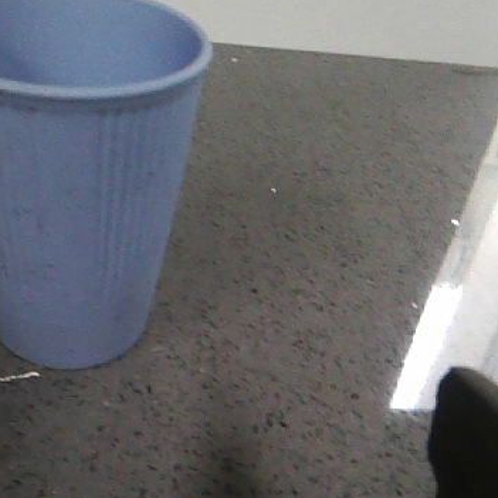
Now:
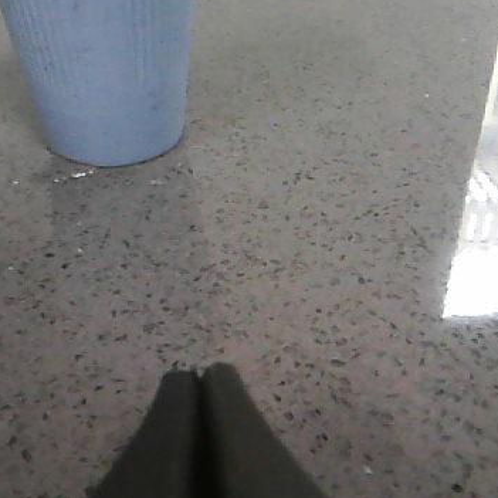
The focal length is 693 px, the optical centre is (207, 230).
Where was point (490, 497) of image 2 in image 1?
out of view
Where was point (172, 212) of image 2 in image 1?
[122, 460]
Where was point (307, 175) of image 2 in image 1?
[280, 418]
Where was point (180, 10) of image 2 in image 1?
[165, 227]
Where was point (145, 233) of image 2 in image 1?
[87, 495]
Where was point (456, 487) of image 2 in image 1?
out of view
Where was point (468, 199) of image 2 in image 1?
hidden
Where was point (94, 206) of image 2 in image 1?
[32, 437]
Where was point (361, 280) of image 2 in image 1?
out of view
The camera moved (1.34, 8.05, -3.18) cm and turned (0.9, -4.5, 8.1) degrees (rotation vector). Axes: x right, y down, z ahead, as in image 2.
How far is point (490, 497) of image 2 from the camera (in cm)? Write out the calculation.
Same point in image 1: out of view, so can't triangulate
Depth ≈ 14.7 cm
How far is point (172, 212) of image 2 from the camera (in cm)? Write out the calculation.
Same point in image 1: (122, 460)
Lens distortion: small
Corrected for the turn = (122, 460) rotated by (-0.9, 4.5, -8.1) degrees = (210, 477)
Parallax in y = 477 - 212 = 265 px
Pixels from centre = 477 - 230 = 247 px
Depth = (focal length * move down - pixels from centre * move ahead) / parallax = (693 * 8.05 - 247 * (-3.18)) / 265 = (5578.65 - (-785.46)) / 265 = 6364.11 / 265 = 24.0 cm
